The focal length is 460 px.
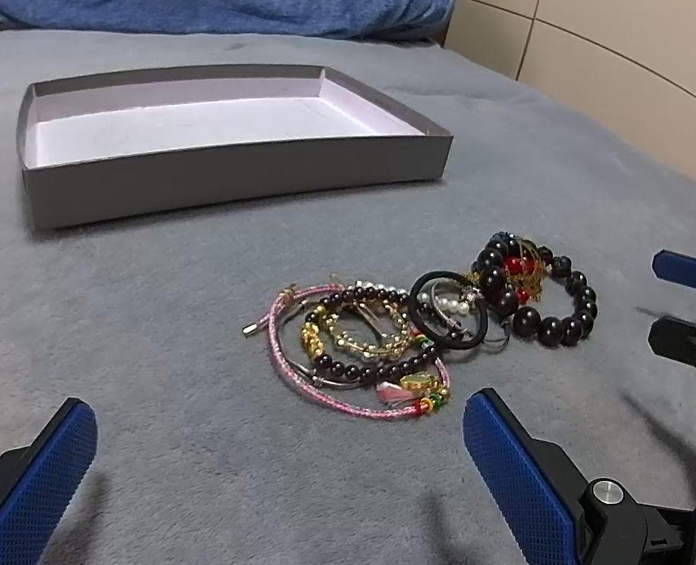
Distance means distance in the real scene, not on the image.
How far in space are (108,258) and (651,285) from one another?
0.371 m

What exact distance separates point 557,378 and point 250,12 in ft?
3.200

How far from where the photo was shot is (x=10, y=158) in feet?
0.808

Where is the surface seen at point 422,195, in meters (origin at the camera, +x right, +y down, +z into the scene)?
(0.054, -0.062, 0.319)

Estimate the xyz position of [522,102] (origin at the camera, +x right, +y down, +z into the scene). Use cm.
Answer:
(32.6, -31.8, 73.7)

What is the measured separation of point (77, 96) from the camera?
30.7 centimetres

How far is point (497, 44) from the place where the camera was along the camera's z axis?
153.8cm

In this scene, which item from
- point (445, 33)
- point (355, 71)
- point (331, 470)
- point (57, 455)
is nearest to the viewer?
point (57, 455)

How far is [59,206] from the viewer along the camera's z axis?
18.8 cm

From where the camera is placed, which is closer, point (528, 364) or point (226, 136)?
point (528, 364)

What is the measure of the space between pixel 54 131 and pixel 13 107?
102mm

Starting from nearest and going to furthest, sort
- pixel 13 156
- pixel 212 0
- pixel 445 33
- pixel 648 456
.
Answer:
pixel 648 456, pixel 13 156, pixel 212 0, pixel 445 33

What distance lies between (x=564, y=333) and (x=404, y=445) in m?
0.115

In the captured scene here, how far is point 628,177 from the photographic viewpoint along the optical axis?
531 mm

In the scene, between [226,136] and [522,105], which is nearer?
[226,136]

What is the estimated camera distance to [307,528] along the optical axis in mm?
120

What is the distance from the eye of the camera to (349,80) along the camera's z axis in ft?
1.362

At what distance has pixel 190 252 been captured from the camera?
21.0cm

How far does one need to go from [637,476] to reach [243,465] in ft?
0.539

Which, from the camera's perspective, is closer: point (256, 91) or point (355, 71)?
point (256, 91)

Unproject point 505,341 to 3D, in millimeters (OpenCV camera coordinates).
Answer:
(77, 28, 210)

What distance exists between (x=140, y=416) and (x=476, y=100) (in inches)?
26.41

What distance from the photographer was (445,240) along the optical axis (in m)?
0.275
